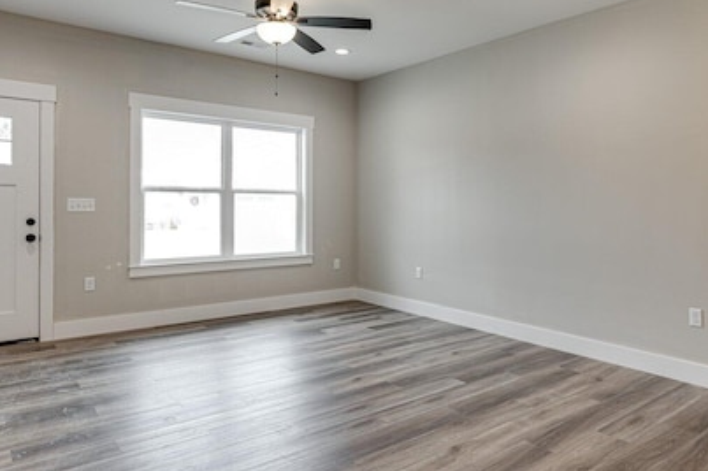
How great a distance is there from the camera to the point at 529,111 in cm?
451

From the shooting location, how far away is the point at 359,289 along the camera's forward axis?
21.9ft

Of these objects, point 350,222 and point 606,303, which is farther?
point 350,222

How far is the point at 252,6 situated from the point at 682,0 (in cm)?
319

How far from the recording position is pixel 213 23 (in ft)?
14.9

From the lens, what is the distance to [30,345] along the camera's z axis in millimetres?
4682

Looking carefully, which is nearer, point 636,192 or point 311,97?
point 636,192

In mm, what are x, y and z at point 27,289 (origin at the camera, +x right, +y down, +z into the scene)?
(-2778, 444, 4735)

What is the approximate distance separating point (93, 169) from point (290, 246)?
7.41 ft

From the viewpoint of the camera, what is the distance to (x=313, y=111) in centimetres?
623

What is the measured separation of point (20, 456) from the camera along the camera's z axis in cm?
270

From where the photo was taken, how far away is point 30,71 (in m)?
4.64

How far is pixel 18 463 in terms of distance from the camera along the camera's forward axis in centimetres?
263

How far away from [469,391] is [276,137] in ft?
12.6

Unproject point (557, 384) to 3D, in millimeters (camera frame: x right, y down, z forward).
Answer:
(1407, 1010, 3542)

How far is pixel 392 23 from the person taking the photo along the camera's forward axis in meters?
4.39

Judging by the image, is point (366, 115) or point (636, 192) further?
point (366, 115)

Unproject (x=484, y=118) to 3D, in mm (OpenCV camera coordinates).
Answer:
(1274, -1139, 4922)

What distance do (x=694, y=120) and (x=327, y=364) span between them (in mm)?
3162

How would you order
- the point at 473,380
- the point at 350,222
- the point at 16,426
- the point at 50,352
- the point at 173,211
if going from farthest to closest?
1. the point at 350,222
2. the point at 173,211
3. the point at 50,352
4. the point at 473,380
5. the point at 16,426

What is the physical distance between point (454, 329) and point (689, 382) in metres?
2.06

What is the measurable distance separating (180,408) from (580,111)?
143 inches

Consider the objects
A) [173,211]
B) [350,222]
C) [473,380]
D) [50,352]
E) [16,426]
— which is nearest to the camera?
[16,426]
